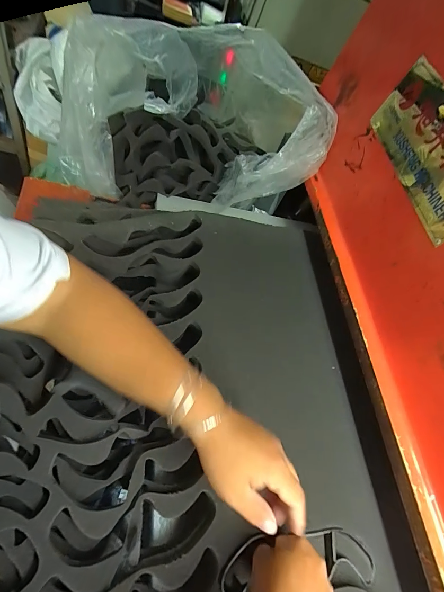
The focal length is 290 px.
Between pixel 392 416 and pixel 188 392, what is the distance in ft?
1.011

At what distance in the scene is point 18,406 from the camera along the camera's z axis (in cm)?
32.9

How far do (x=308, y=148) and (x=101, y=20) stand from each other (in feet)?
1.288

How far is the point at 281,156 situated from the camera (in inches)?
22.37

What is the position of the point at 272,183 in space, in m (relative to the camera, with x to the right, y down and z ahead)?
(0.103, -0.228, 0.597)

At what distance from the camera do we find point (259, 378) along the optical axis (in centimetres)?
59.4

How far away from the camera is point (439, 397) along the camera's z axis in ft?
1.231

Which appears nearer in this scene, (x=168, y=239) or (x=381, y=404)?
(x=381, y=404)

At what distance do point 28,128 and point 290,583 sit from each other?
4.474ft

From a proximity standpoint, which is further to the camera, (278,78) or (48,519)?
(278,78)

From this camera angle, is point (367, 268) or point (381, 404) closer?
point (381, 404)

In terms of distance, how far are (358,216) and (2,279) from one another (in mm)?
527

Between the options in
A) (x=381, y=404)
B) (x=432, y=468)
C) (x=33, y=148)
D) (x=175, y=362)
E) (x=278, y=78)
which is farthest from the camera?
(x=33, y=148)

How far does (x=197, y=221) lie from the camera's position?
0.553 meters

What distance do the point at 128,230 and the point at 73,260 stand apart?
20.7cm

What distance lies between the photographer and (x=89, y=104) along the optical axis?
1.602ft

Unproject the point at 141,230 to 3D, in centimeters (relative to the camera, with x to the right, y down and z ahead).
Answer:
(-14.0, -11.5, 51.4)

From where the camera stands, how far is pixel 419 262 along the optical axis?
0.424 m

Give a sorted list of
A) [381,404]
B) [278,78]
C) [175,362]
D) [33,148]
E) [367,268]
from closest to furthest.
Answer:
[175,362], [381,404], [367,268], [278,78], [33,148]

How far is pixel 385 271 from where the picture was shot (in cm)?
46.6

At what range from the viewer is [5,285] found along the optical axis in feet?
0.791

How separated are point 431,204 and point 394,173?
106 millimetres

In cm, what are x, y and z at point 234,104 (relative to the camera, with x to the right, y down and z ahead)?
(3.0, -45.7, 70.1)
